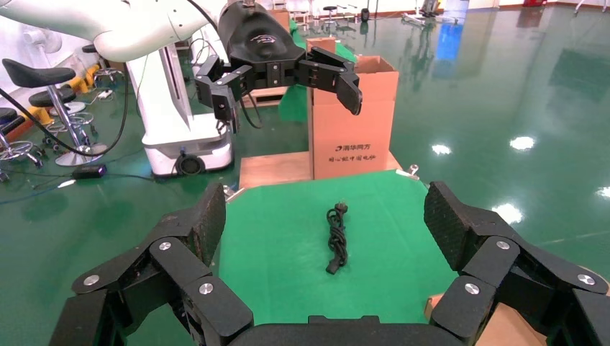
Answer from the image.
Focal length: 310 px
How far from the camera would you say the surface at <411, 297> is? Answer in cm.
63.1 centimeters
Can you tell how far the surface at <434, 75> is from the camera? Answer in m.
3.491 meters
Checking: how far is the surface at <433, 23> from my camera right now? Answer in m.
5.613 meters
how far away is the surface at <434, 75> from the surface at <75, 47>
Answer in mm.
4716 millimeters
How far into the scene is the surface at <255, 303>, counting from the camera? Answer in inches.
24.8 inches
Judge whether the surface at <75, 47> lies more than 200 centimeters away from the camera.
Yes
